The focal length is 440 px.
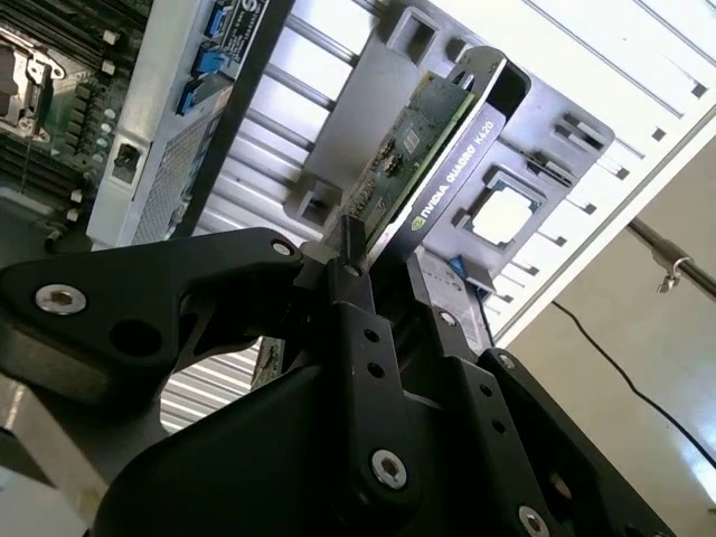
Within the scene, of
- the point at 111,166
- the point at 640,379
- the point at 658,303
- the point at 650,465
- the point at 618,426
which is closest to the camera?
the point at 111,166

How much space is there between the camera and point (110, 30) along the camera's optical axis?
30.2 centimetres

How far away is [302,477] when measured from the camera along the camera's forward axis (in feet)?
0.208

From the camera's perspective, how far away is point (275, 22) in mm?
318

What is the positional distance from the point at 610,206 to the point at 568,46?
151 millimetres

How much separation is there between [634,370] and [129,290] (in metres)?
2.051

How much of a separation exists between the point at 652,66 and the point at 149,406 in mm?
427

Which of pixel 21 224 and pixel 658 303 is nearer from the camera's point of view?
pixel 21 224

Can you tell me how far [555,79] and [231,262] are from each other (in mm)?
351

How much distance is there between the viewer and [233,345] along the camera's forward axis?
0.102 m

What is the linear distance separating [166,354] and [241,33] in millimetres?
317

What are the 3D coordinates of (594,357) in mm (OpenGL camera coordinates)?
(914, -346, -1689)

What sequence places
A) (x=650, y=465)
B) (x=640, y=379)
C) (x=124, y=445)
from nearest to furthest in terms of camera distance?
(x=124, y=445) → (x=640, y=379) → (x=650, y=465)

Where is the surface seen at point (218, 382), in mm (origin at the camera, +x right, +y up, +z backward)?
(-168, -139, -535)

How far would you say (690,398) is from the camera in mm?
1821

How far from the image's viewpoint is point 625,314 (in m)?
1.583

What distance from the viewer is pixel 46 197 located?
0.384m

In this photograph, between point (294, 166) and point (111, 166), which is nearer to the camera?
point (111, 166)

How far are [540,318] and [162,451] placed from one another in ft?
5.512

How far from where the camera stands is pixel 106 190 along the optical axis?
0.730 feet

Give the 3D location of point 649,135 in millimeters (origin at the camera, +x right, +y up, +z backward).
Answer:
(251, 113, -375)

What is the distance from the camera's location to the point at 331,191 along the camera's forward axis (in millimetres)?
385

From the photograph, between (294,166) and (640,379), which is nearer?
(294,166)
